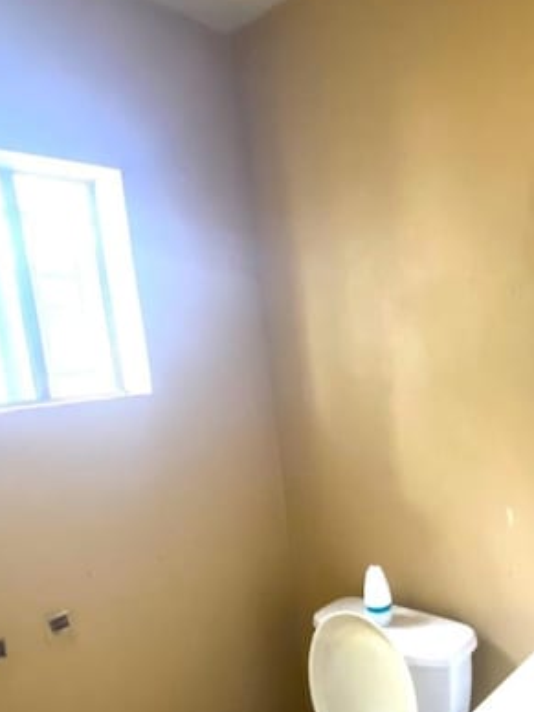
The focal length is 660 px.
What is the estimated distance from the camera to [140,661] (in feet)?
5.55

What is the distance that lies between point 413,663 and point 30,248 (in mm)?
1403

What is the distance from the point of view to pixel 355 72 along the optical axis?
5.83 ft

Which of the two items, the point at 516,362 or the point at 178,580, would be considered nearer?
the point at 516,362

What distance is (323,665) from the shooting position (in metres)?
1.64

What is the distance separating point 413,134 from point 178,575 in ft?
4.24

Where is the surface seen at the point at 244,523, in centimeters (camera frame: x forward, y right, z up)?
(197, -6, -52)

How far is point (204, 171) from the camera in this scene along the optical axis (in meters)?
1.98

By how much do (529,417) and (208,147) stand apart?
116 cm

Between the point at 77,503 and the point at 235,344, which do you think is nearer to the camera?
the point at 77,503

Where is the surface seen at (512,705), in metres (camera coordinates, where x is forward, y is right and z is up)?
(1.04, 0.43, -0.62)

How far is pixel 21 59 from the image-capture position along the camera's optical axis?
1659 mm

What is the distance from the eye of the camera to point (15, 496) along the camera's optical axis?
1.53 metres

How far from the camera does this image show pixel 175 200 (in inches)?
74.8

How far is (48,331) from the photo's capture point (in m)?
1.78

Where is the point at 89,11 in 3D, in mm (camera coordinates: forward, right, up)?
(1790, -411, 794)

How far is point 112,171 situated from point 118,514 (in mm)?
864

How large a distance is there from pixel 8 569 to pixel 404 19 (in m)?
1.57

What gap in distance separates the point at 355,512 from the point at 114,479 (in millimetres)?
682

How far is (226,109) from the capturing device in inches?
81.0

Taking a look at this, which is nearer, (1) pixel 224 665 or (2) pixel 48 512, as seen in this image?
(2) pixel 48 512
